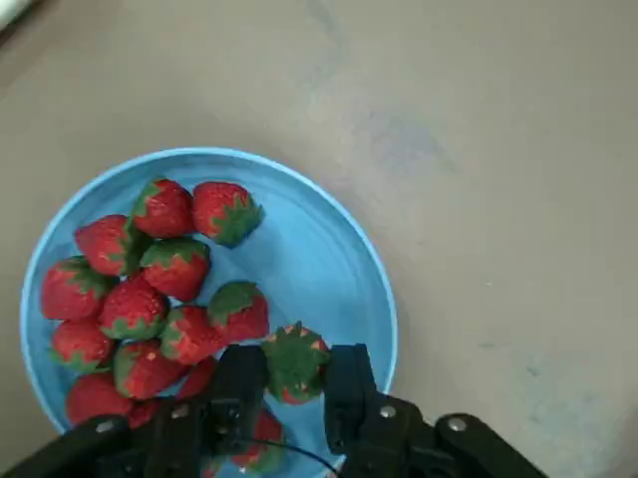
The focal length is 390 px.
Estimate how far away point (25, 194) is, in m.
0.22
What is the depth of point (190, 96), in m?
0.21
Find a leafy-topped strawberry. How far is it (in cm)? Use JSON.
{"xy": [295, 351], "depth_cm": 14.2}
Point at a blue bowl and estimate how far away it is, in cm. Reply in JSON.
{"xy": [313, 261], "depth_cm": 21.6}
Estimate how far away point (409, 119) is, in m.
0.21
